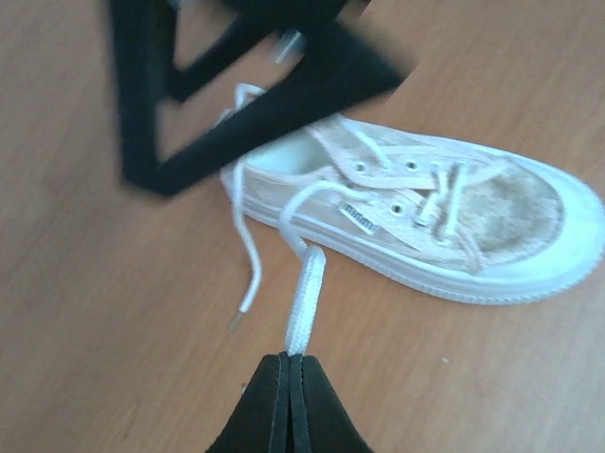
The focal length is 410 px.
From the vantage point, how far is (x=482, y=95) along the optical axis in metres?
0.318

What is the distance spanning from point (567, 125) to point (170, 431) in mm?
359

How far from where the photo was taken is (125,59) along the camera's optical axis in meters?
0.088

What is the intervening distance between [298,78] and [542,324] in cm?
25.6

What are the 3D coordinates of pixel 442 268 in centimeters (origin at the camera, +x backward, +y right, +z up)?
(-24.6, 8.3, -2.5)

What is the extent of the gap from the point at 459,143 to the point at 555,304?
0.405 feet

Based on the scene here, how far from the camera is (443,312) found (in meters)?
0.280

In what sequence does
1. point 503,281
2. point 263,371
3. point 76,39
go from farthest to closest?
point 76,39
point 503,281
point 263,371

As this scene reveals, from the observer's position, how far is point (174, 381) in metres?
0.293

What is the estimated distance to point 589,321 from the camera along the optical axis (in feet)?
0.875

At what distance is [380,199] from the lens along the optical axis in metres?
0.249

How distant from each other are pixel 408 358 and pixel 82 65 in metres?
0.383

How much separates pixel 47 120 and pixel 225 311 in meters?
0.249

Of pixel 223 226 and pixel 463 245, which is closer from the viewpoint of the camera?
pixel 463 245

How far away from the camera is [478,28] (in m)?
0.333

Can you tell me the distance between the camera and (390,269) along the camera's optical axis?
0.894 feet

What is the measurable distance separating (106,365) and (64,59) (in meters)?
0.290

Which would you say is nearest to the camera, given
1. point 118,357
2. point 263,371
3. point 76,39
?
point 263,371

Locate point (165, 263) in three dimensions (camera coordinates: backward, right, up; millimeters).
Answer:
(-317, -107, -29)

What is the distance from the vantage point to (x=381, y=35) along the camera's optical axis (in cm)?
34.3

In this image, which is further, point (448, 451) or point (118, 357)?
point (118, 357)

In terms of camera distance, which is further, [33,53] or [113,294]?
[33,53]

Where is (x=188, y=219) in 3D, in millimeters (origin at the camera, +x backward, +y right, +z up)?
(-324, -90, 6)
